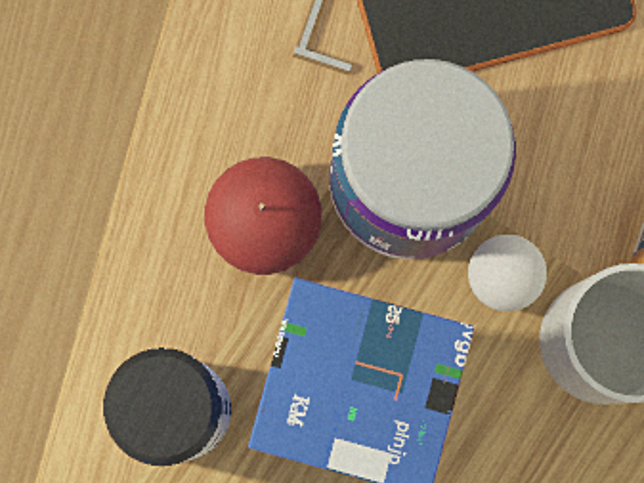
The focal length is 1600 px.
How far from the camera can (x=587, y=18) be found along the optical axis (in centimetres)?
86.5

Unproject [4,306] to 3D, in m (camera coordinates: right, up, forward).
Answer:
(-0.295, -0.061, 1.478)

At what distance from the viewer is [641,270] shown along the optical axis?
77.9 centimetres

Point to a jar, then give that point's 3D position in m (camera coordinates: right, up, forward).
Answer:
(421, 159), at (0.046, 0.038, 0.745)

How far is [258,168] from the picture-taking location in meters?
0.810

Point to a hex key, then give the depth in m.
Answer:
(320,4), 0.865 m

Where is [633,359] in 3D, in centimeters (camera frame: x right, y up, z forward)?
(16.2, -6.2, 84.8)

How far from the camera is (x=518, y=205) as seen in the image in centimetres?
86.1

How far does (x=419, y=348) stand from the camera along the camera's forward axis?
0.636m

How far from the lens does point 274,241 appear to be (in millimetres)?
803

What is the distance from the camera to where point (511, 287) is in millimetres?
818

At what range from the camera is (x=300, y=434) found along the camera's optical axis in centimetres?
63.1

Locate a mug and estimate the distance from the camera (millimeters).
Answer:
[631,340], 850 millimeters
